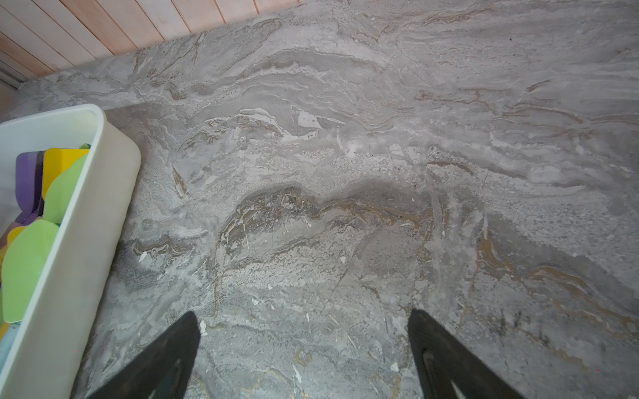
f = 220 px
Question: whats the distance to the white storage box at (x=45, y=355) from the gripper fingers
Answer: Approximately 26.9 centimetres.

